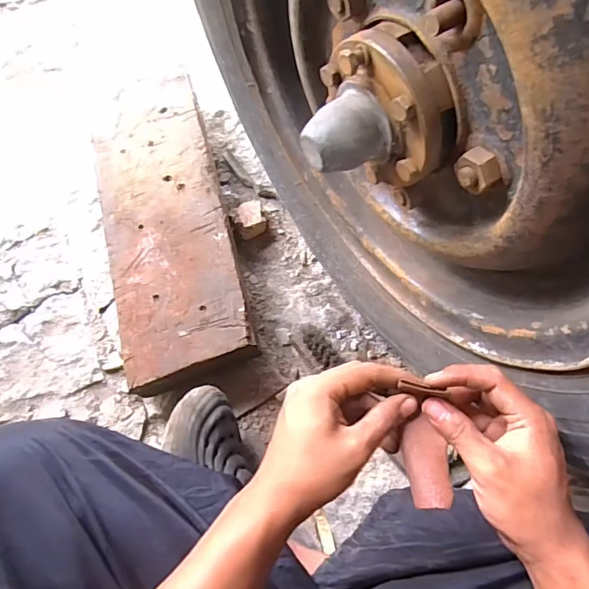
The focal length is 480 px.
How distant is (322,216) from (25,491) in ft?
1.332

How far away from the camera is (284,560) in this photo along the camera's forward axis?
0.428 m

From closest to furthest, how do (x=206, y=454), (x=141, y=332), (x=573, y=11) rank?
(x=573, y=11)
(x=206, y=454)
(x=141, y=332)

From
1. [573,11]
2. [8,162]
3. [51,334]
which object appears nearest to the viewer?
[573,11]

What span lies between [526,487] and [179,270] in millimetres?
427

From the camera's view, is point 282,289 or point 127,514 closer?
point 127,514

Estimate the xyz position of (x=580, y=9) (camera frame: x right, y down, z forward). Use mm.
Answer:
(130, -130, 220)

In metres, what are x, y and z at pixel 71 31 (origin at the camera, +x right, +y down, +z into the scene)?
(-0.417, -0.491, 0.904)

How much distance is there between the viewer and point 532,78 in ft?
0.797

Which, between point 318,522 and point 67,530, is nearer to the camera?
point 67,530

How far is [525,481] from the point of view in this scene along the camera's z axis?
321 mm

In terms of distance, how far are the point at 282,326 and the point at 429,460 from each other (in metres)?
0.332

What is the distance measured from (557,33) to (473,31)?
0.199ft

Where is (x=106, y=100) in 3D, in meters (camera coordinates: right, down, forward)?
(-0.294, -0.303, 0.755)

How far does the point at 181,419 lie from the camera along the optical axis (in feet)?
1.571

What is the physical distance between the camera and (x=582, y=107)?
24.0 centimetres

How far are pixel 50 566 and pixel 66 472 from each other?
2.35 inches

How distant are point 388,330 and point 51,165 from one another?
0.573m

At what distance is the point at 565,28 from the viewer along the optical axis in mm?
225

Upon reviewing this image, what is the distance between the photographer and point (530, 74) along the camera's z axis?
0.242 meters

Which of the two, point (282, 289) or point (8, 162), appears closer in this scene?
point (282, 289)

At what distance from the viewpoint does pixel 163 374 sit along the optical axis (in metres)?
0.548

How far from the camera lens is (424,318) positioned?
1.651 ft
